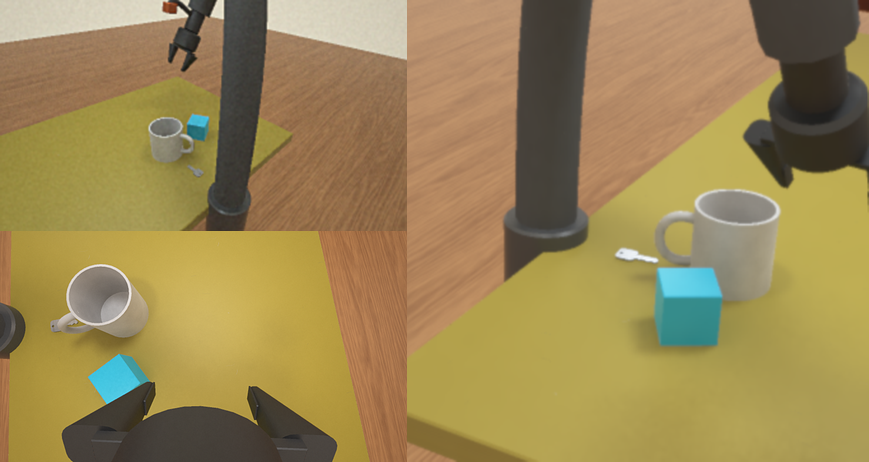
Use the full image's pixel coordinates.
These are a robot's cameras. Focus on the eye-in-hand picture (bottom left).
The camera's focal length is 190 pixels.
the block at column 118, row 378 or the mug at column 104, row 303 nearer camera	The block
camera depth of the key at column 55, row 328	306 mm
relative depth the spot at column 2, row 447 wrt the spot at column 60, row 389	644 mm
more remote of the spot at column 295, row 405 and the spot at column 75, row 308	The spot at column 295, row 405
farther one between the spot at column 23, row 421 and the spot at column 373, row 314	The spot at column 373, row 314
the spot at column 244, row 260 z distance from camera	332 mm
